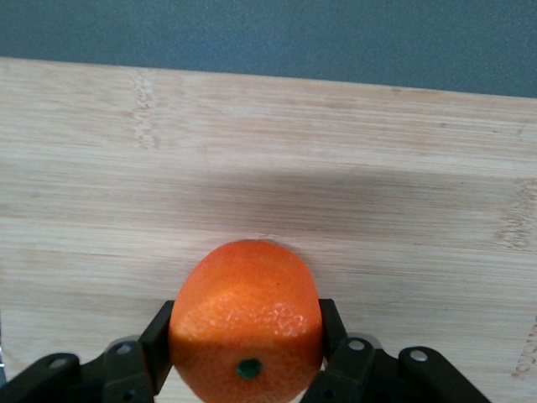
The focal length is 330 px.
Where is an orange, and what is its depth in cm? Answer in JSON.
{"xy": [245, 336], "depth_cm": 11.7}
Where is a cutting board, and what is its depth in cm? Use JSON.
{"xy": [399, 189], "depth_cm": 15.6}
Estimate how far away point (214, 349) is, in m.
0.119
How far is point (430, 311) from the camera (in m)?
0.177
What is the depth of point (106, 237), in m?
0.165
